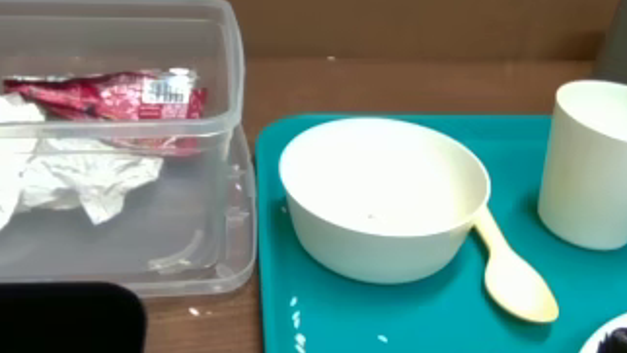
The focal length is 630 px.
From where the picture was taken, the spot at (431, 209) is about 393mm away.
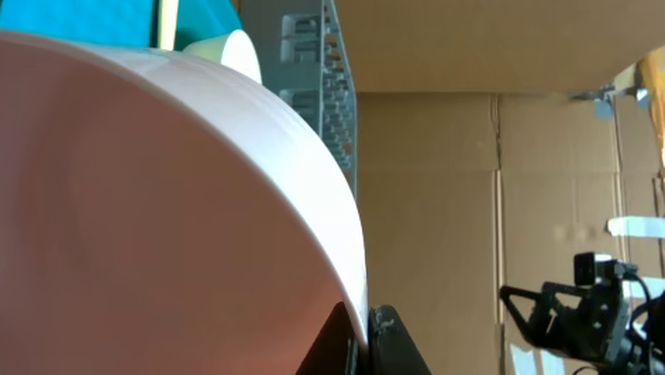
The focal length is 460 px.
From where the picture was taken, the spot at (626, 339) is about 499mm away.
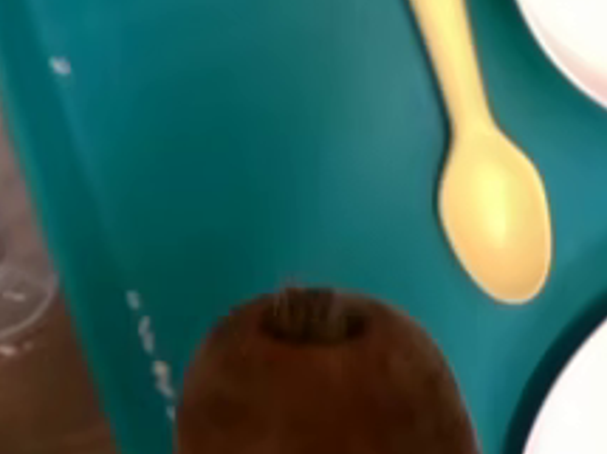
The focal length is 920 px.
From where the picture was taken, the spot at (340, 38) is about 294mm away.
